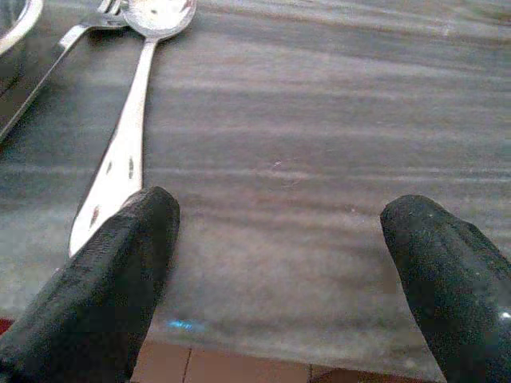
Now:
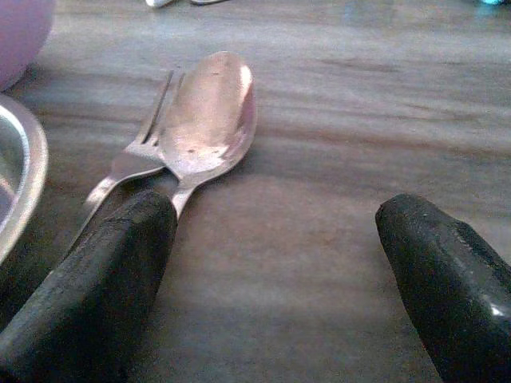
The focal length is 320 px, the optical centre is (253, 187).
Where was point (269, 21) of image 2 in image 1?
out of view
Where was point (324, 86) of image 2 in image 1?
out of view
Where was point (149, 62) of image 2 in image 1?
out of view
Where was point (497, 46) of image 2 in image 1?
out of view
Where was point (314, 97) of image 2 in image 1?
out of view
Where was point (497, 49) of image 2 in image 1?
out of view
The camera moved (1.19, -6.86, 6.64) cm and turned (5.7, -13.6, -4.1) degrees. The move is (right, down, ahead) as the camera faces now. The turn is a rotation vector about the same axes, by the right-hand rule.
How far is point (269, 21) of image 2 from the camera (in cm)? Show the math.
Same point in image 1: out of view, so can't triangulate
Depth by eye ≈ 21.9 cm
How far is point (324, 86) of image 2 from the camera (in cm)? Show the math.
Same point in image 1: out of view, so can't triangulate
Depth by eye ≈ 15.9 cm
